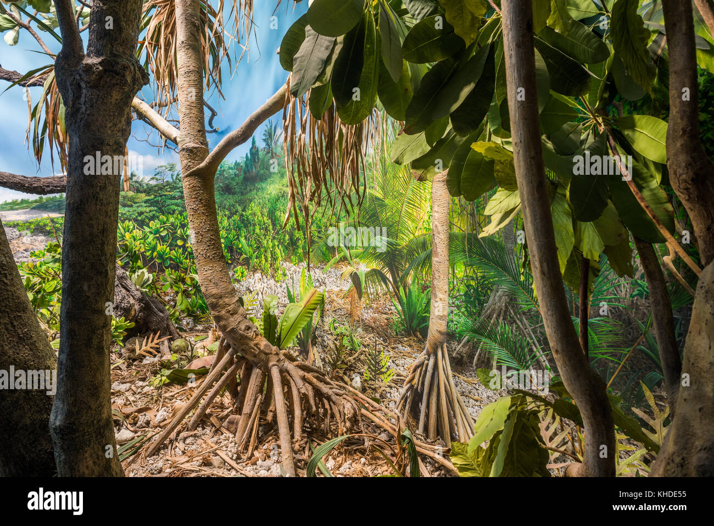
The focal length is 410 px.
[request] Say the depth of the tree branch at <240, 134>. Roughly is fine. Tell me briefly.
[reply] The range from the camera to the tree branch at <240, 134> is 80in.
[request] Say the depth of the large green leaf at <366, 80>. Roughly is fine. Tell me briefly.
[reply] The range from the camera to the large green leaf at <366, 80> is 39in.
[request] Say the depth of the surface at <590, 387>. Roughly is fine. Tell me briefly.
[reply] The range from the camera to the surface at <590, 387> is 29in.
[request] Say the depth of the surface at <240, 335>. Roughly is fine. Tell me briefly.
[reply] The range from the camera to the surface at <240, 335> is 87in.
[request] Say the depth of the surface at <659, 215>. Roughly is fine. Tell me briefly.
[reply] The range from the camera to the surface at <659, 215> is 41in.
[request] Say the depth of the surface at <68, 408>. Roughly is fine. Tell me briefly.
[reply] The range from the camera to the surface at <68, 408> is 44in.
